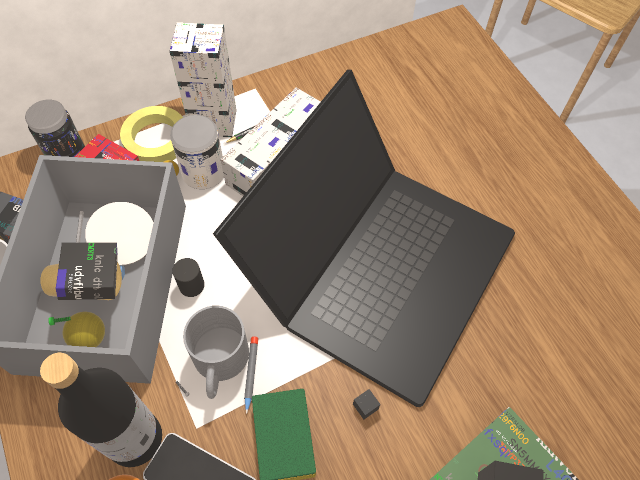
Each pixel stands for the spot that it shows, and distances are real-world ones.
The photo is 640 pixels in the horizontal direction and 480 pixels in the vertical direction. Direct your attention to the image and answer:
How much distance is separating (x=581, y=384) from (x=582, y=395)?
16 mm

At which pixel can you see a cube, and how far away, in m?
(366, 404), 0.851 m

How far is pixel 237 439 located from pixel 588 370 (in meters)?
0.51

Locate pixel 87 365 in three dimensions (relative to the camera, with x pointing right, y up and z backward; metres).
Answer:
(-0.309, -0.167, -0.830)

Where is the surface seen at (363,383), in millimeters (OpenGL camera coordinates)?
(62, -205, -892)

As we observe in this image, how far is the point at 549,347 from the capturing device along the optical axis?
3.029 ft

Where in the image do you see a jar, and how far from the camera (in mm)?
[53, 129], 986 mm

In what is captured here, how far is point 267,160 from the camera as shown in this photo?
994mm

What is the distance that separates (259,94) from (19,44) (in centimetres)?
43.8

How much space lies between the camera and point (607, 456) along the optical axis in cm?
84.7

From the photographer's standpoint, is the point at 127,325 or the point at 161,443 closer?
the point at 161,443

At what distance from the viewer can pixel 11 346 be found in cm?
78.6

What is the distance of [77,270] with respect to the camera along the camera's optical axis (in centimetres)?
83.1

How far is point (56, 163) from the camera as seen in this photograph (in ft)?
3.08

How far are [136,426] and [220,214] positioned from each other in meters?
0.40

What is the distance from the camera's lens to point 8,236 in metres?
0.93

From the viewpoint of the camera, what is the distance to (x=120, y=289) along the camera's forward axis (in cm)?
95.5

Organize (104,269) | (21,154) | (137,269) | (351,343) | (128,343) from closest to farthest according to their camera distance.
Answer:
(128,343)
(104,269)
(351,343)
(137,269)
(21,154)

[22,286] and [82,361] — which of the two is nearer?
[82,361]
